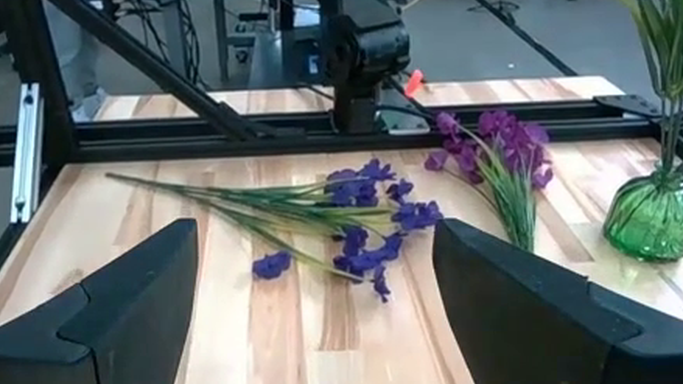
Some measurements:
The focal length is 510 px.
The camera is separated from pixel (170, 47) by 1572 millimeters.
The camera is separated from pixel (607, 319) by 70 millimeters.
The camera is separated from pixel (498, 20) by 3662 millimeters.
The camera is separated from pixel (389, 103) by 649 millimeters.
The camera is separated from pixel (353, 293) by 437 millimeters.
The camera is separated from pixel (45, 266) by 440 millimeters.
